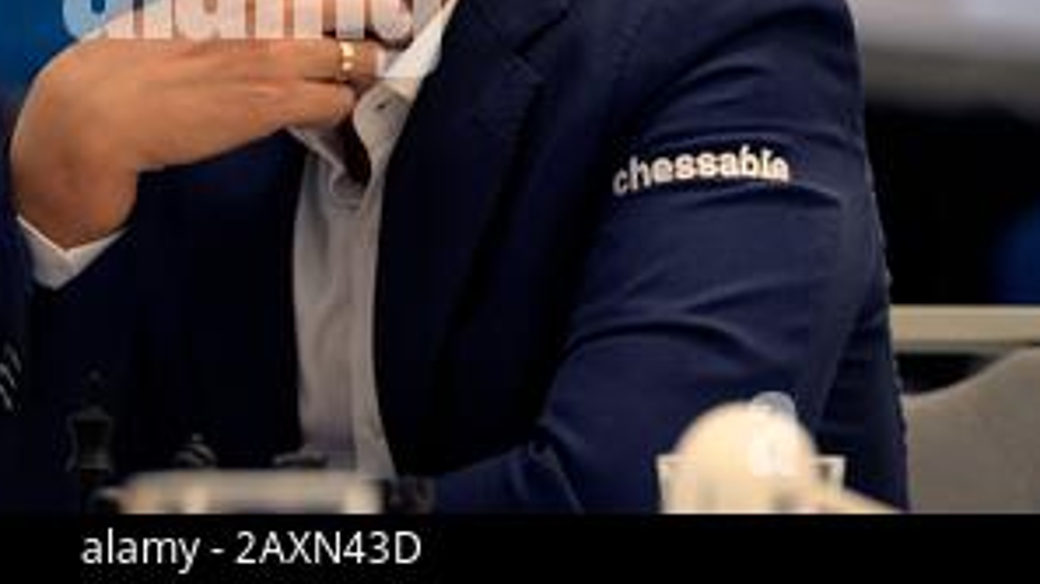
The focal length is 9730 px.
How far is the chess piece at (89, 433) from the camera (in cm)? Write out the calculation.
Edge pixels: (89, 374), (94, 510)
Real size ≈ 5.6 cm
Size in the image = sqrt((94 - 89)^2 + (510 - 374)^2) = 136 px
Depth = focal length * real size / size in the image = 9730 * 5.6 / 136 = 400.6 cm
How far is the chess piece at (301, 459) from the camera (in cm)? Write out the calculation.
Edge pixels: (273, 458), (329, 459)
Real size ≈ 2.3 cm
Size in the image = sqrt((329 - 273)^2 + (459 - 458)^2) = 56 px
Depth = focal length * real size / size in the image = 9730 * 2.3 / 56 = 399.6 cm
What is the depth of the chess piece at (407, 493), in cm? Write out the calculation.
Edge pixels: (383, 496), (434, 496)
Real size ≈ 2.0 cm
Size in the image = 434 - 383 = 51 px
Depth = focal length * real size / size in the image = 9730 * 2.0 / 51 = 381.6 cm
